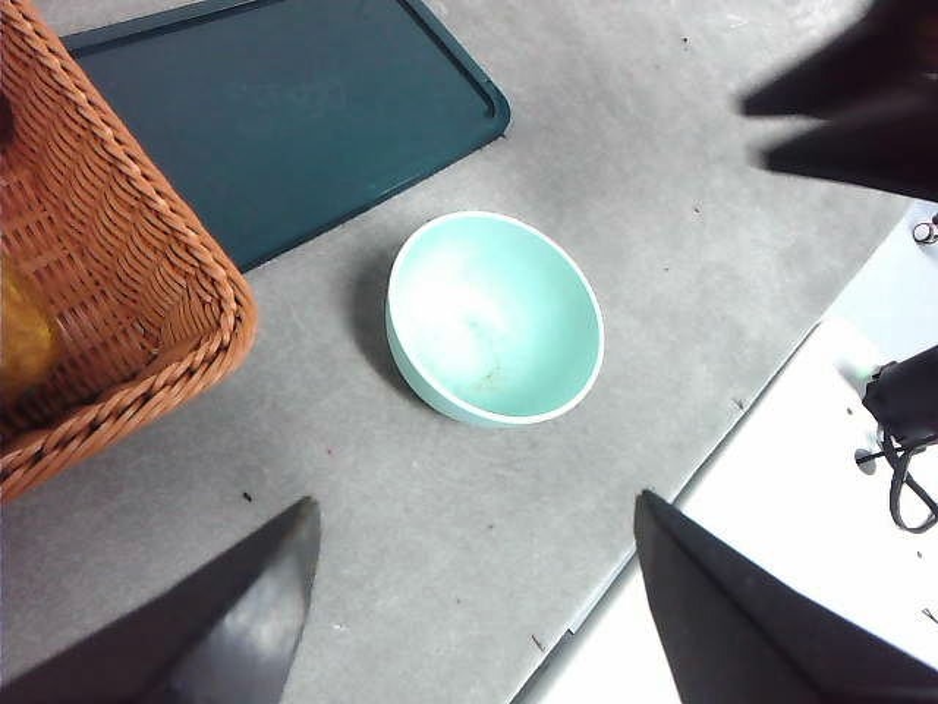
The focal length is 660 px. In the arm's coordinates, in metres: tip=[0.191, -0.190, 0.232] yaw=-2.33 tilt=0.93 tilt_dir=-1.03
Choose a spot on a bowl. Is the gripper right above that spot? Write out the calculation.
Bowl: at (493, 314)
Going straight down, the gripper lands at: (324, 646)
Error right in the image ~ 0.080 m
Error up in the image ~ 0.189 m
Image right, in the arm's axes = (cos(yaw), sin(yaw)) = (cos(-2.33), sin(-2.33)) = (-0.688, -0.725)
Image up, in the arm's axes = (-sin(yaw), cos(yaw)) = (0.725, -0.688)
Move = error right * image right + error up * image up = 0.080 * (-0.688, -0.725) + 0.189 * (0.725, -0.688) = (0.082, -0.188) m
New position = tip + move = (0.191, -0.190) + (0.082, -0.188) = (0.273, -0.378) m
Distance to move = sqrt(0.082**2 + (-0.188)**2) = 0.205 m
Lined up (within 0.02 m)? 0.205 >= 0.02, so no
